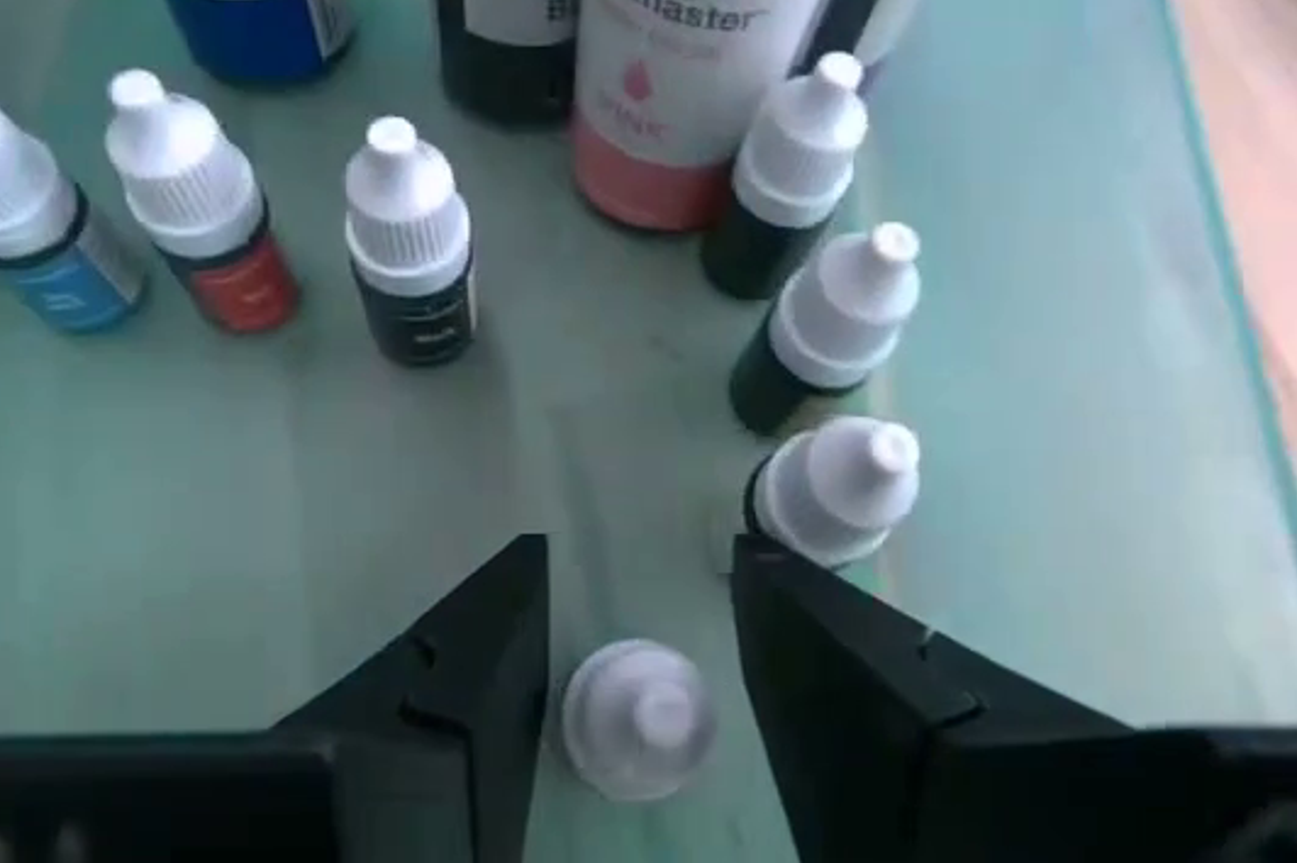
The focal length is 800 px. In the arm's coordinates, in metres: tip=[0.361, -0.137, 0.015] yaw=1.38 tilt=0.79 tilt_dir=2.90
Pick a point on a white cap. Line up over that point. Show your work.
White cap: pixel (639, 705)
Spot straight below the gripper: (625, 609)
Gap right in the image ≈ -0.002 m
Gap up in the image ≈ -0.019 m
Image right, in the arm's axes = (cos(yaw), sin(yaw)) = (cos(1.38), sin(1.38)) = (0.190, 0.982)
Image up, in the arm's axes = (-sin(yaw), cos(yaw)) = (-0.982, 0.190)
Move = gap right × image right + gap up × image up = -0.002 × (0.190, 0.982) + (-0.019) × (-0.982, 0.190) = (0.018, -0.006) m
Goal = tip + move = (0.361, -0.137) + (0.018, -0.006) = (0.379, -0.143) m
Distance to move = √(0.018² + (-0.006)²) = 0.019 m
Already lined up (within 0.02 m)? 0.019 < 0.02, so yes
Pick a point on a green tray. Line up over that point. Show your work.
Green tray: pixel (1049, 279)
Spot straight below the gripper: (625, 609)
Gap right in the image ≈ 0.091 m
Gap up in the image ≈ 0.071 m
Image right, in the arm's axes = (cos(yaw), sin(yaw)) = (cos(1.38), sin(1.38)) = (0.190, 0.982)
Image up, in the arm's axes = (-sin(yaw), cos(yaw)) = (-0.982, 0.190)
Move = gap right × image right + gap up × image up = 0.091 × (0.190, 0.982) + 0.071 × (-0.982, 0.190) = (-0.052, 0.103) m
Goal = tip + move = (0.361, -0.137) + (-0.052, 0.103) = (0.309, -0.034) m
Distance to move = √((-0.052)² + 0.103²) = 0.115 m
Already lined up (within 0.02 m)? 0.115 ≥ 0.02, so no
